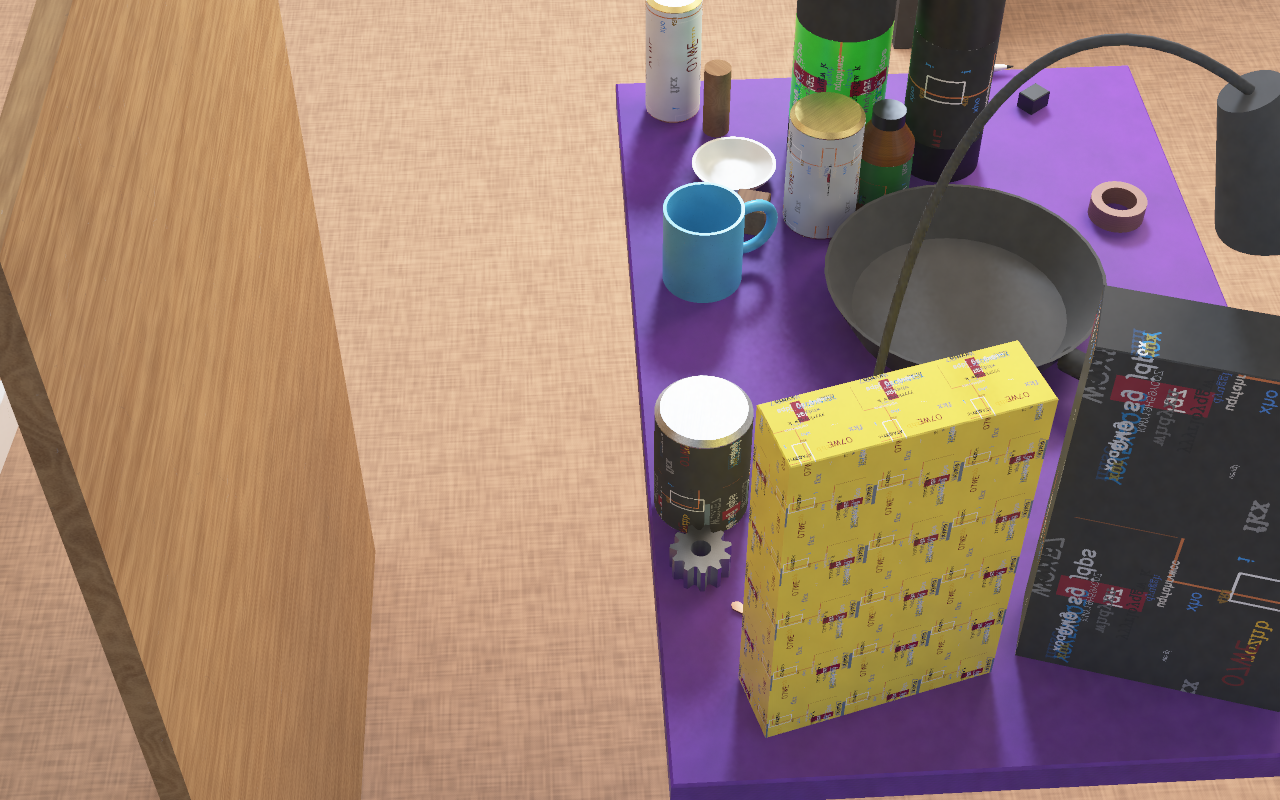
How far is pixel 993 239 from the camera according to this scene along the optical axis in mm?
1599

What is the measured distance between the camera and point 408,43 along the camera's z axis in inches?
121.35

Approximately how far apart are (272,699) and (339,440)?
0.54 m

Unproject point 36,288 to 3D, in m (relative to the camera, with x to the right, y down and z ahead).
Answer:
(-0.302, -0.056, 0.886)

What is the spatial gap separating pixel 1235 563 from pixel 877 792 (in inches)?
11.47

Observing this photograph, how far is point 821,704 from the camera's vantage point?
48.83 inches

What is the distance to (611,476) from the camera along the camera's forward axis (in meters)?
2.40

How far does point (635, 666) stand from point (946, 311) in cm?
80.6

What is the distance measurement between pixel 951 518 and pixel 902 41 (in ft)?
6.75

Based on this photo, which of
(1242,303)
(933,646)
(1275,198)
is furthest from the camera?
(1242,303)

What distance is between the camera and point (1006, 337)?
4.984 ft

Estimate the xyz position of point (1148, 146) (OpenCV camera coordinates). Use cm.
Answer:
(48.9, -24.4, 170.5)

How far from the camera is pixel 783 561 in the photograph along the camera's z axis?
1.10 meters

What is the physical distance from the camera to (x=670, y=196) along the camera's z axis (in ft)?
5.03

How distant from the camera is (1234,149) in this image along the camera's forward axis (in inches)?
41.91

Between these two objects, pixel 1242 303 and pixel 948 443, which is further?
pixel 1242 303

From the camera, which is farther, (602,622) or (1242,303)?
(1242,303)
